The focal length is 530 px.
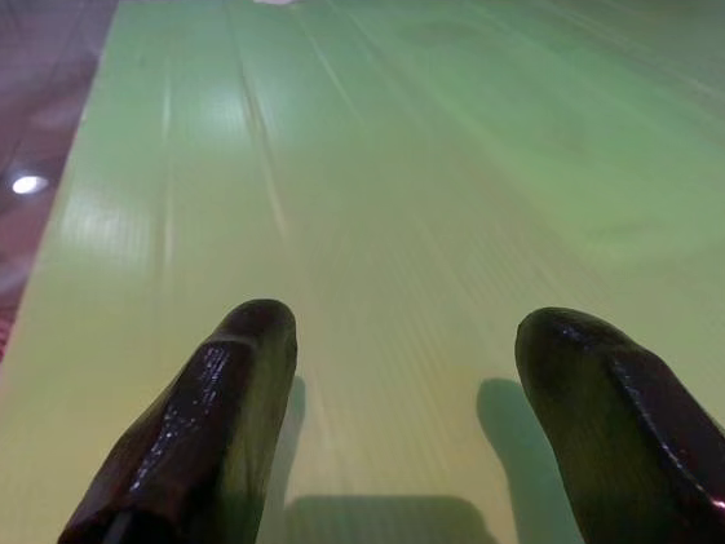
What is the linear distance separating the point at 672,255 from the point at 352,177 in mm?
126

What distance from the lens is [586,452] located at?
7.8cm

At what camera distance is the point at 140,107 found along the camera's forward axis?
0.896ft

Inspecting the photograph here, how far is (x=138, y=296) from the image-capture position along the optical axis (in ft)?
0.545

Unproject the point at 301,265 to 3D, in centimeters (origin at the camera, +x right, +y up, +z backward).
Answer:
(-2.0, 0.2, -17.8)

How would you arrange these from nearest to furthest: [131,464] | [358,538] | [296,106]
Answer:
1. [131,464]
2. [358,538]
3. [296,106]

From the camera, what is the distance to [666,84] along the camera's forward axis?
0.314 m

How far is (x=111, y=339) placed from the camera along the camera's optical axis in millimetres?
152

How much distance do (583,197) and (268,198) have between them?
0.128 m

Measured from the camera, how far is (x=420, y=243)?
187 mm

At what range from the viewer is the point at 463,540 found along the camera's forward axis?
0.354 ft

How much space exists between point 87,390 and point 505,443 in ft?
0.356

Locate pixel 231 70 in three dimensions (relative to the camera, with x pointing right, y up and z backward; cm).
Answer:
(-7.8, 12.0, -31.4)

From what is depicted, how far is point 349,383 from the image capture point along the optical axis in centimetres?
13.9

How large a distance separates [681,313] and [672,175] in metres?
0.095

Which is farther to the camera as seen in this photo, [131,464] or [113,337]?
[113,337]

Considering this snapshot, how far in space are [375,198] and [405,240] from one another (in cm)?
3.0

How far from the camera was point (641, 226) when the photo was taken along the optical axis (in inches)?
7.77

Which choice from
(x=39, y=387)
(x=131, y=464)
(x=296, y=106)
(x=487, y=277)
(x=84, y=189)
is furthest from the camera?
(x=296, y=106)

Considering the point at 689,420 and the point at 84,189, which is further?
the point at 84,189

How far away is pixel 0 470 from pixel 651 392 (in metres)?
0.135

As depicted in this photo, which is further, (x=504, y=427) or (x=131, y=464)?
(x=504, y=427)

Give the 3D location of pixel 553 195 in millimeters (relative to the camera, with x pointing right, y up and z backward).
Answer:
(78, 31, -213)
